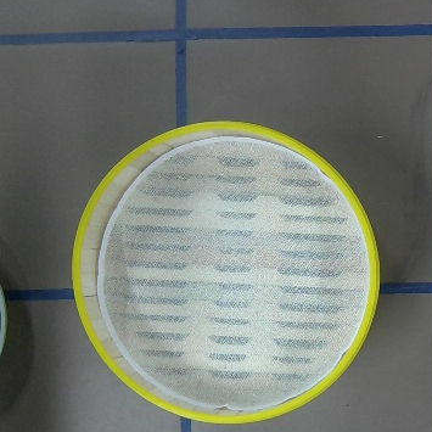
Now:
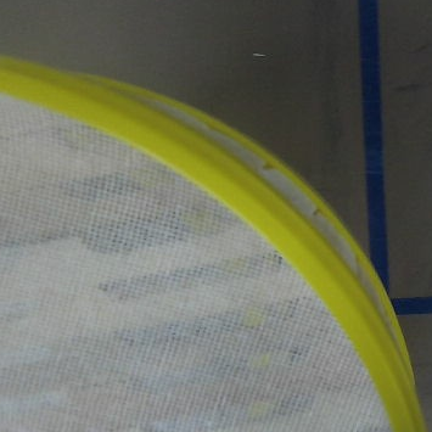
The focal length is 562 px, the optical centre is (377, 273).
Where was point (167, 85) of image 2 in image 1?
[327, 152]
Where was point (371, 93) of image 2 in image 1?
out of view
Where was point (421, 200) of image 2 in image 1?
out of view
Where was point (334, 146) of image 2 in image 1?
[420, 189]
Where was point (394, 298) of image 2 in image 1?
out of view
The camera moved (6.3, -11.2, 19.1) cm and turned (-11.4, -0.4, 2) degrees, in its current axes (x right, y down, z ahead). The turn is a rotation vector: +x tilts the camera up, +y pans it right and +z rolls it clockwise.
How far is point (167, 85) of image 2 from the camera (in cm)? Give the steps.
In image 1: (327, 152)
Lens distortion: small
Corrected for the turn = (327, 152) rotated by (11.4, 0.4, -2) degrees = (321, 30)
Parallax in x = 321 − 167 = 154 px
Pixels from centre = 321 − 377 = -56 px
Depth = (focal length × move right − pixels from centre × move ahead) / parallax = (562 × 6.3 − (-56) × 19.1) / 154 = (3540.6 − (-1069.6)) / 154 = 4610.2 / 154 = 29.9 cm
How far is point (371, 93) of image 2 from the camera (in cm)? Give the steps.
In image 1: out of view, so can't triangulate
Depth by eye ≈ 29.9 cm
